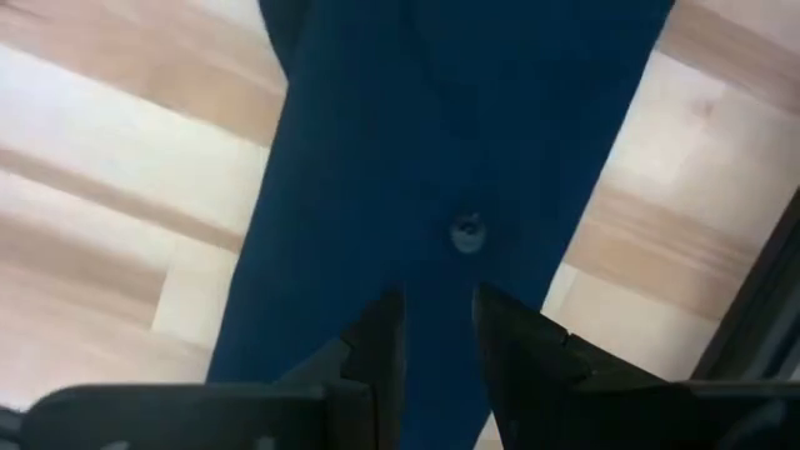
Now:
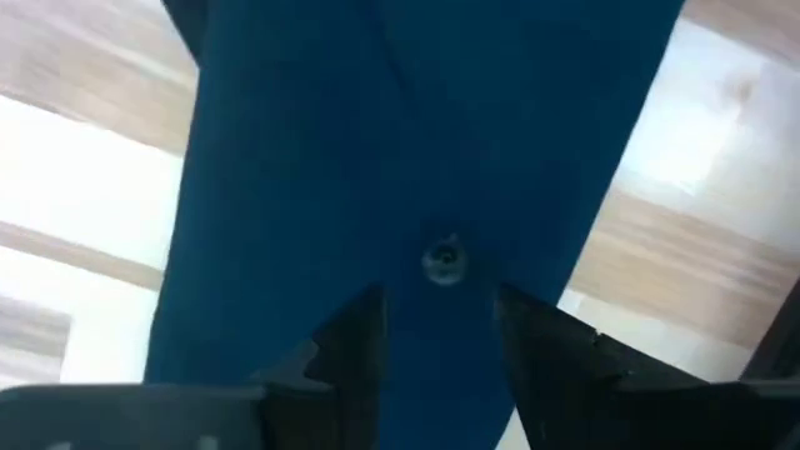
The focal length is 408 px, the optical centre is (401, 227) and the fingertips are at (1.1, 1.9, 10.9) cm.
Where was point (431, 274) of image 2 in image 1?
[456, 243]
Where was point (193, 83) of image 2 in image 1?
[281, 92]
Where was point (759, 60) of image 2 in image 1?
[720, 86]
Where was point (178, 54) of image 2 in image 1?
[271, 69]
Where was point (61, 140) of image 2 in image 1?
[175, 131]
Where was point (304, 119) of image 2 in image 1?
[363, 121]
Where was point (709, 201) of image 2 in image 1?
[681, 196]
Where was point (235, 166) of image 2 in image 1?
[306, 156]
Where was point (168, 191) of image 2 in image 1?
[252, 173]
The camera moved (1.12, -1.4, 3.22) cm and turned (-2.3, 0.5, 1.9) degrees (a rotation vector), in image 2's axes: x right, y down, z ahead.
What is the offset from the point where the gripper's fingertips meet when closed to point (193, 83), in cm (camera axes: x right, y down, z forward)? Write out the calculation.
Same point in image 1: (281, 92)
Lens distortion: small
Without the rotation = (281, 92) rotated by (2.3, -0.5, -1.9) degrees = (271, 77)
Disparity in x = 271 - 193 = 78 px
Pixels from centre = 271 - 401 = -130 px
Depth = (focal length × move right - pixels from centre × move ahead) / disparity = (408 × 1.12 - (-130) × 3.22) / 78 = (456.96 - (-418.6)) / 78 = 875.56 / 78 = 11.2 cm
Right of the camera = (x - centre x) × depth / focal length = (193 - 401) × 11.2 / 408 = -5.7 cm
Down from the camera = (y - centre y) × depth / focal length = (83 - 227) × 11.2 / 408 = -4.0 cm
Offset = (right, down, depth) - fingertips = (-5.7, -4.0, 11.2) - (1.1, 1.9, 10.9) = (-6.8, -5.9, 0.3) cm
Between the fingers? no
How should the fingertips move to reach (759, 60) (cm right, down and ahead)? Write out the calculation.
Same point in image 1: (720, 86)
Lens distortion: small
Without the rotation = (720, 86) rotated by (2.3, -0.5, -1.9) degrees = (714, 58)
Disparity in x = 714 - 759 = -45 px
Pixels from centre = 714 - 401 = 313 px
Depth = (focal length × move right - pixels from centre × move ahead) / disparity = (408 × 1.12 - 313 × 3.22) / (-45) = (456.96 - 1007.86) / (-45) = -550.9 / (-45) = 12.2 cm
Right of the camera = (x - centre x) × depth / focal length = (759 - 401) × 12.2 / 408 = 10.7 cm
Down from the camera = (y - centre y) × depth / focal length = (60 - 227) × 12.2 / 408 = -5.0 cm
Offset = (right, down, depth) - fingertips = (10.7, -5.0, 12.2) - (1.1, 1.9, 10.9) = (9.6, -6.9, 1.3) cm
Between the fingers? no
